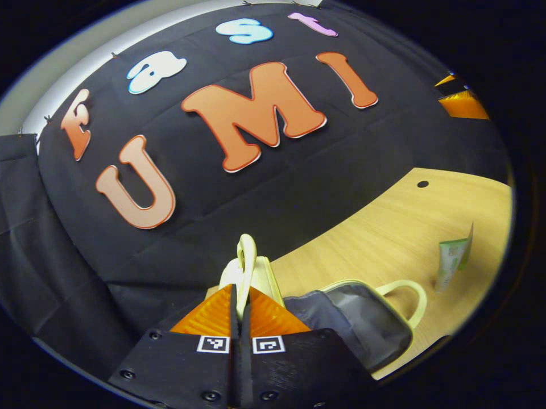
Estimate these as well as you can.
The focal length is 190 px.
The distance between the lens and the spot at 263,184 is 328 millimetres.
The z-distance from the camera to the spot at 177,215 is 324 millimetres.
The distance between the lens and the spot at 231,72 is 244 millimetres.
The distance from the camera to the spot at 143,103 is 233 millimetres.
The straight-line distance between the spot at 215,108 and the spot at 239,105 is 42 millimetres.
